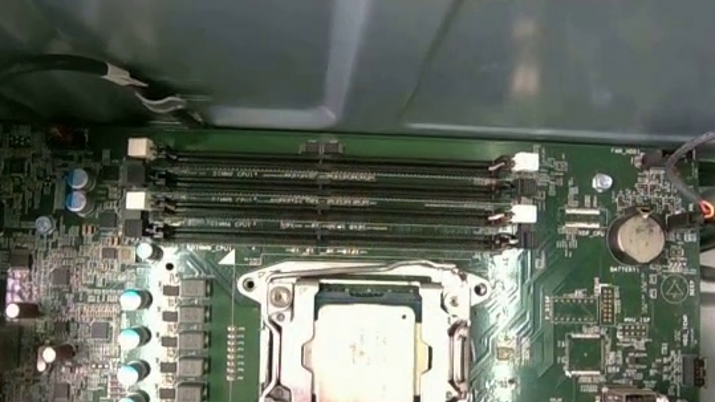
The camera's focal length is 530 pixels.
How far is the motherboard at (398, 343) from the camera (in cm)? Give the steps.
True size ≈ 28.5 cm
Edges: (6, 350), (697, 338)
Size in pixels = √((697 - 6)² + (350 - 338)²) = 691 px
Distance = focal length · true size / size in pixels = 530 · 28.5 / 691 = 21.9 cm
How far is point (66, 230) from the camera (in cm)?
21.2
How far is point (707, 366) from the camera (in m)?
0.238
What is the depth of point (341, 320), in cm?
20.9
